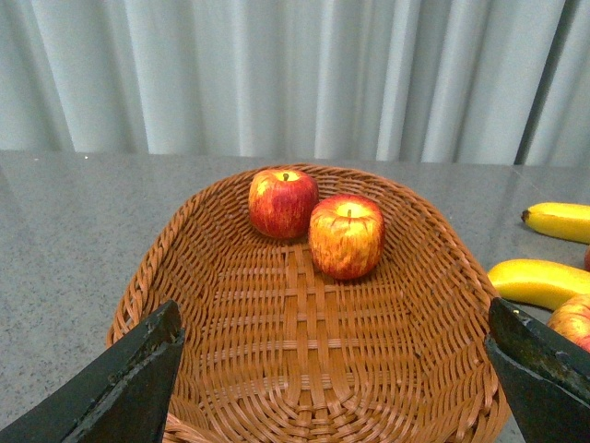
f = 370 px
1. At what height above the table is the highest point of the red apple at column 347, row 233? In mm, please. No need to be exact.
It reaches 78mm.
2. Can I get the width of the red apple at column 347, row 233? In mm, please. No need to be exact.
Something like 63mm.
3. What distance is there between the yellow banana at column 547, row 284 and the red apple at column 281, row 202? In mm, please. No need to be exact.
I'd say 239mm.
